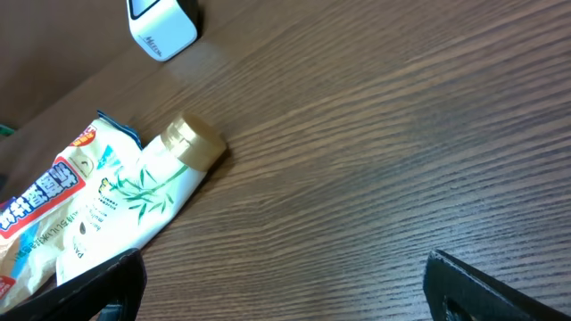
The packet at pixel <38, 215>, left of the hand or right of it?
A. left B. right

A. left

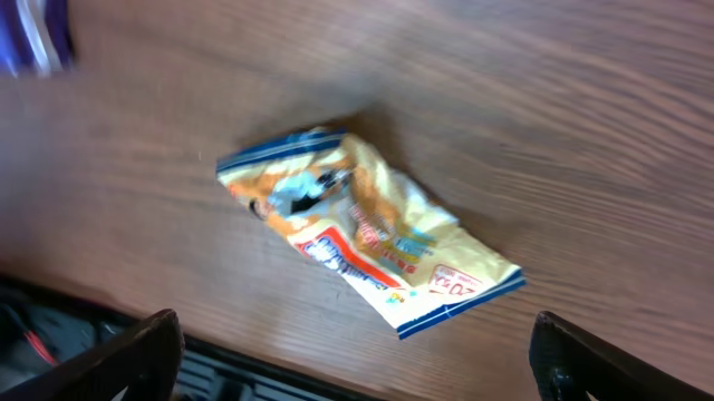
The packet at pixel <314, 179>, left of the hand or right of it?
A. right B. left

B. left

